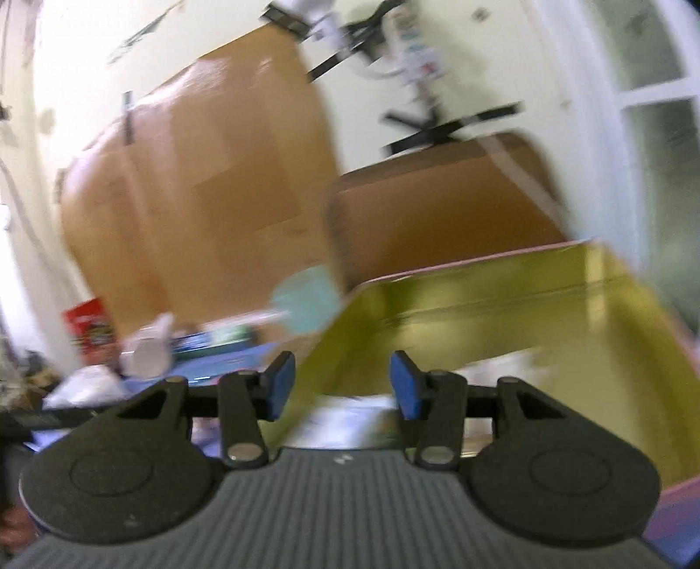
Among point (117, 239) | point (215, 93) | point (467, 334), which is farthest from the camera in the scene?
point (117, 239)

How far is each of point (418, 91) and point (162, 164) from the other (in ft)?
1.57

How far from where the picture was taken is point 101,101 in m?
0.53

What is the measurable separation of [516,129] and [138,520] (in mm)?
551

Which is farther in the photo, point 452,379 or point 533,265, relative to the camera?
point 533,265

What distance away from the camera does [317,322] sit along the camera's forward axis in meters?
0.47

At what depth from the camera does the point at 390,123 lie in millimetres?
456

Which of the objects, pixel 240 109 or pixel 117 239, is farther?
pixel 117 239

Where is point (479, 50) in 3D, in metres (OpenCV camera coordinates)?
(0.216, -0.371, 0.388)

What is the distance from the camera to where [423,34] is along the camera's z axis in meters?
0.40

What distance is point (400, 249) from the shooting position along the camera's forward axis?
18.78 inches

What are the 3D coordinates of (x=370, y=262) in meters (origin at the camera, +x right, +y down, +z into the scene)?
(0.040, -0.033, 0.494)

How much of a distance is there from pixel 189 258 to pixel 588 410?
2.120 ft

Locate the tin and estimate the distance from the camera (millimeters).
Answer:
(502, 307), 360 millimeters

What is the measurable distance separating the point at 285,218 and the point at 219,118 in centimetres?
21.9

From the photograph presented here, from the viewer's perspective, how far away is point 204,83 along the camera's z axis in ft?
1.55

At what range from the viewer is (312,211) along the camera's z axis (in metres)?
0.52

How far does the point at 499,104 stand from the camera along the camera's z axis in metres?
0.41
